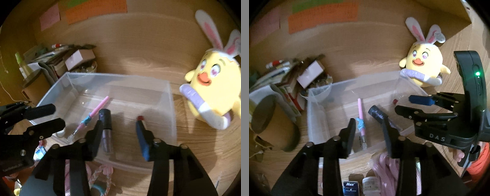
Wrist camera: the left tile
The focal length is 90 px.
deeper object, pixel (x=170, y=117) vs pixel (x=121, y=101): pixel (x=121, y=101)
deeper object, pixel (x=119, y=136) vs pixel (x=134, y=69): pixel (x=134, y=69)
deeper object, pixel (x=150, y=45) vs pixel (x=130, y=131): pixel (x=150, y=45)
